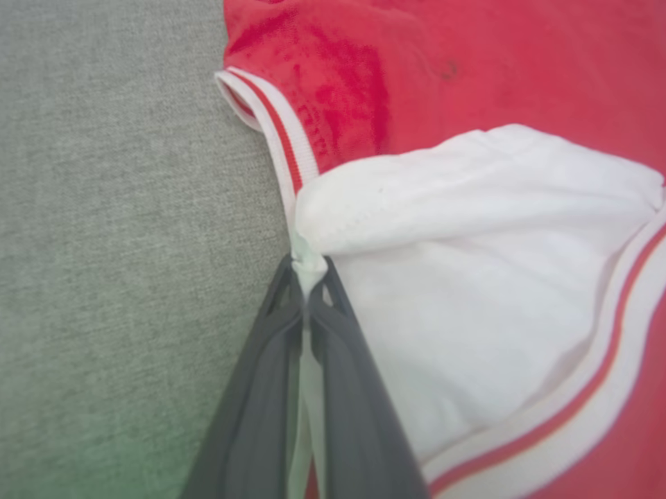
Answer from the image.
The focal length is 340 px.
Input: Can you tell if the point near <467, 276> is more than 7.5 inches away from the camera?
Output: No
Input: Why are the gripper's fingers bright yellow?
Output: They aren't yellow; the gripper's fingers are dark grey.
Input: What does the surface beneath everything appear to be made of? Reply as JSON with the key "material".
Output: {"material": "woven fabric"}
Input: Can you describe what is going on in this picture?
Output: A dark two-fingered gripper is pinching the edge of a red and white piece of clothing with striped trim. The clothing lies on a plain grey, fabric-like surface.
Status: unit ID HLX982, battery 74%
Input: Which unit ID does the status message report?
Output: HLX982
